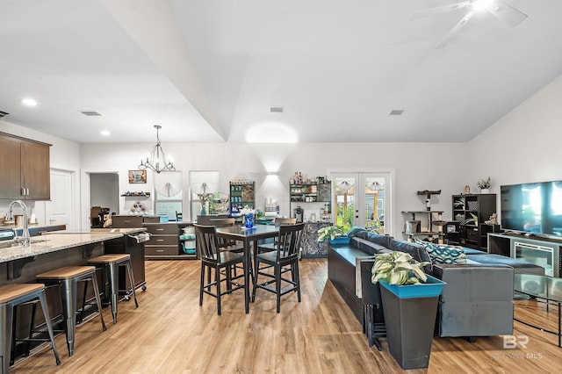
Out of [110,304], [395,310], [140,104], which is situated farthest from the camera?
[140,104]

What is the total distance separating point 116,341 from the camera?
104 inches

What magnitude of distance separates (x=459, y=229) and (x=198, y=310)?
6.13 meters

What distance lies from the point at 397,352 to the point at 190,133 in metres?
5.07

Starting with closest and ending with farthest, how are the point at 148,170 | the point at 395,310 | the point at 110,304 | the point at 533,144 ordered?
the point at 395,310 < the point at 110,304 < the point at 533,144 < the point at 148,170

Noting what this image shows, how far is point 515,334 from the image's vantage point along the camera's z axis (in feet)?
8.79

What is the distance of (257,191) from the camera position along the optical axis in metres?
6.68

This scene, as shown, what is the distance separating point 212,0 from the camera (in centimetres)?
309

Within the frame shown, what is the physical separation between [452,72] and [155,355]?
555 cm

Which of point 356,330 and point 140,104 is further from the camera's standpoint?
point 140,104

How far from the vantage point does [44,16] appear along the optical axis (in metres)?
2.15

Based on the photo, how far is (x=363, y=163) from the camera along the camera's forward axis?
6.86m

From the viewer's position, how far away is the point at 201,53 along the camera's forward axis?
378 cm

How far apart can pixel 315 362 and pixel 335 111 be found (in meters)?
4.45

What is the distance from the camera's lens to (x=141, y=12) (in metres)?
2.53

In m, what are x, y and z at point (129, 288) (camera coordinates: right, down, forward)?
(-2.02, 1.35, 3.67)

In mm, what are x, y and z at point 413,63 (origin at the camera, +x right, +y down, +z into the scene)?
(2034, -1899, 4250)

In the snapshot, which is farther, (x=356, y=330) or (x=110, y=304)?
(x=110, y=304)

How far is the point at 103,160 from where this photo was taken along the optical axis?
257 inches

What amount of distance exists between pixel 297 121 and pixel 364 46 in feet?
7.31

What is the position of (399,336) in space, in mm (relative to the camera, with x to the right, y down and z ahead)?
(928, 1168, 2154)

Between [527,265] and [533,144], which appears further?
[533,144]

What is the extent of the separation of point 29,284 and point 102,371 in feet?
2.92
